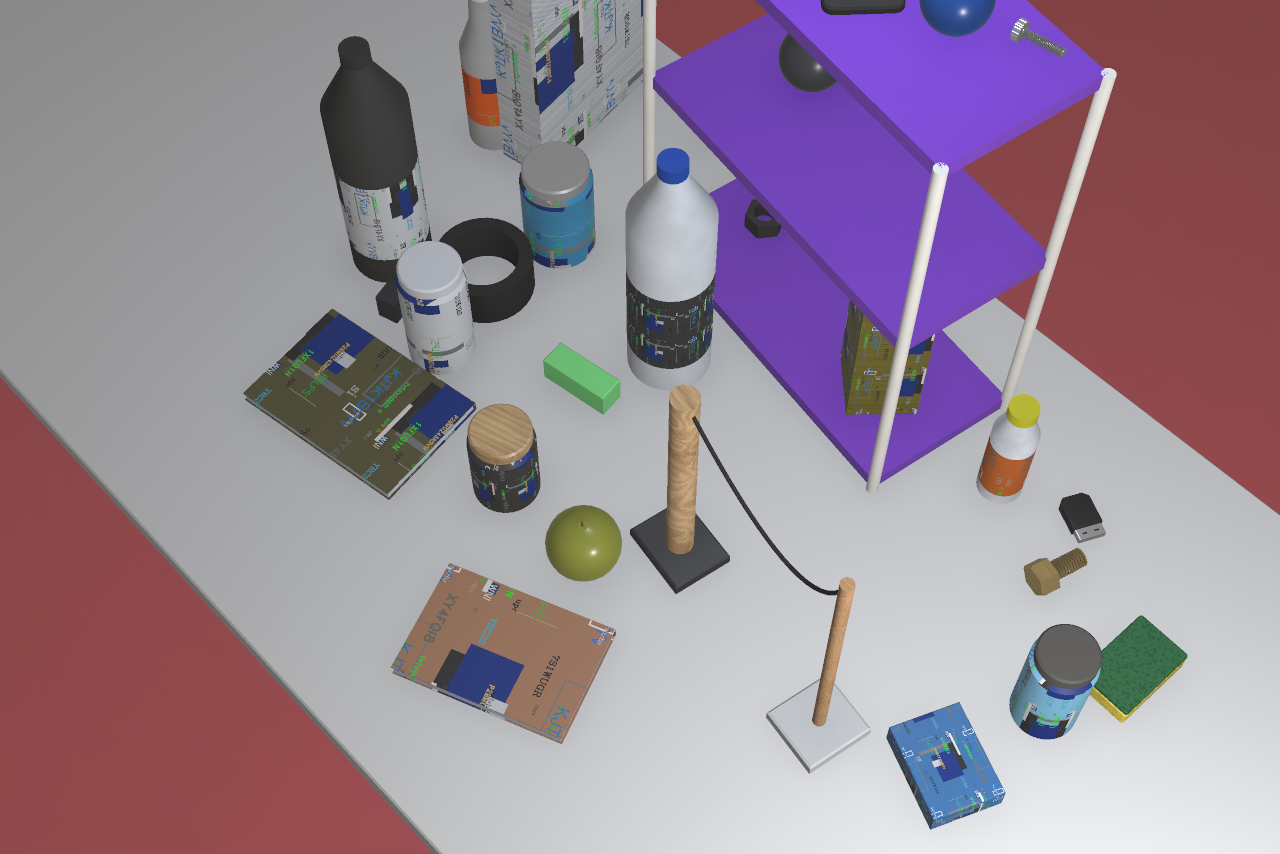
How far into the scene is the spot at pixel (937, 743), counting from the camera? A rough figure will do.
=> 5 ft
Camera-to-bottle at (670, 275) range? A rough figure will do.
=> 6 ft
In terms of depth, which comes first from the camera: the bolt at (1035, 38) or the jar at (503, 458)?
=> the bolt
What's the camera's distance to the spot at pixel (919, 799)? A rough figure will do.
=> 5 ft
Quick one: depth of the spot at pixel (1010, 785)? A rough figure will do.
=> 5 ft
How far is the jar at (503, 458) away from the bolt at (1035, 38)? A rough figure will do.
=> 2 ft
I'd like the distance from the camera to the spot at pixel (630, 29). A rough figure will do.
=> 7 ft
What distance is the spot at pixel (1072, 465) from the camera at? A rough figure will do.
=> 6 ft
